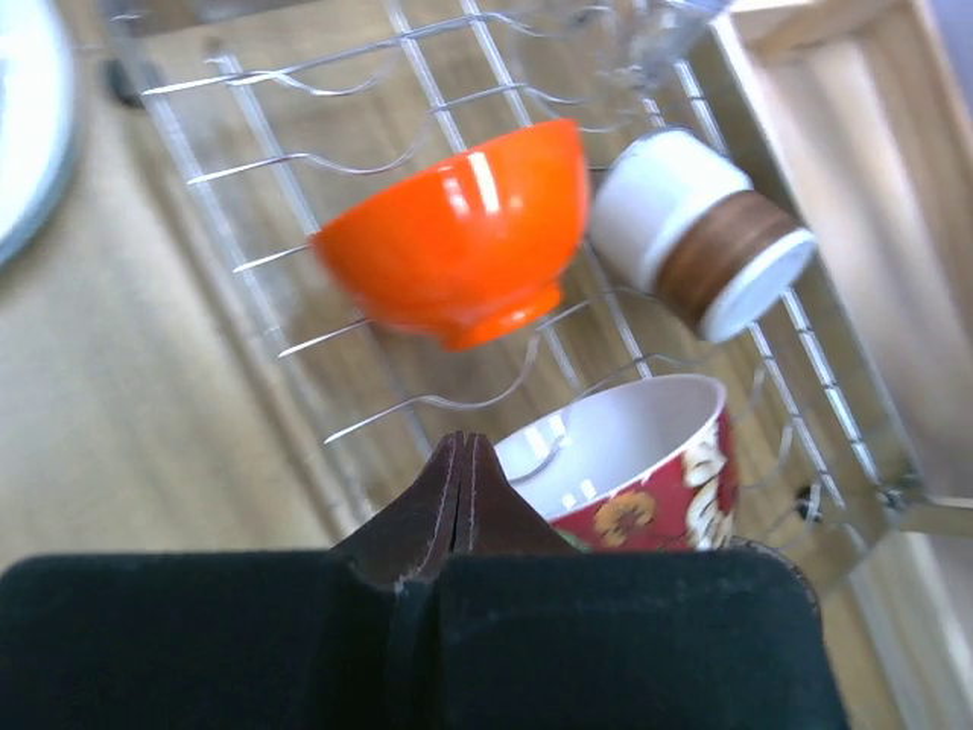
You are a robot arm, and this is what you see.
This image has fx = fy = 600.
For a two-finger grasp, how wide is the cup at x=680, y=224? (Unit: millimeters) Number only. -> 68
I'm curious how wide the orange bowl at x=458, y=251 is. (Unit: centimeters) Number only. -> 6.1
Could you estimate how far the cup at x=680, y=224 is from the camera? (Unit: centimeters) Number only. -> 26.4
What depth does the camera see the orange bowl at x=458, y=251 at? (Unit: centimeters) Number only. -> 18.7
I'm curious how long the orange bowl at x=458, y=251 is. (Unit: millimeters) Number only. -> 91
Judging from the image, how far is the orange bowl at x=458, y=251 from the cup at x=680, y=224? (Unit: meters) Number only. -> 0.125
